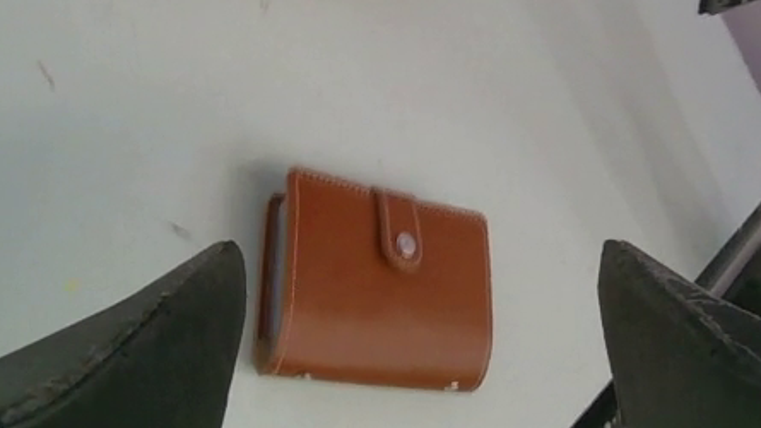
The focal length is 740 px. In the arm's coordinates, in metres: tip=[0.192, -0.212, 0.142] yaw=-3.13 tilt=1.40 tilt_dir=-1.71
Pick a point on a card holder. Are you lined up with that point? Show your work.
Card holder: pixel (375, 302)
Going straight down, the gripper lands at: (148, 368)
Offset right in the picture: about 0.076 m
Offset up in the picture: about 0.031 m
Picture right, in the arm's axes = (cos(yaw), sin(yaw)) = (cos(-3.13), sin(-3.13)) = (-1.000, -0.012)
Picture up, in the arm's axes = (-sin(yaw), cos(yaw)) = (0.012, -1.000)
Move = offset right * picture right + offset up * picture up = 0.076 * (-1.000, -0.012) + 0.031 * (0.012, -1.000) = (-0.076, -0.032) m
New position = tip + move = (0.192, -0.212) + (-0.076, -0.032) = (0.116, -0.244) m
Distance to move = sqrt((-0.076)^2 + (-0.032)^2) = 0.082 m
Lined up (within 0.02 m)? 0.082 >= 0.02, so no
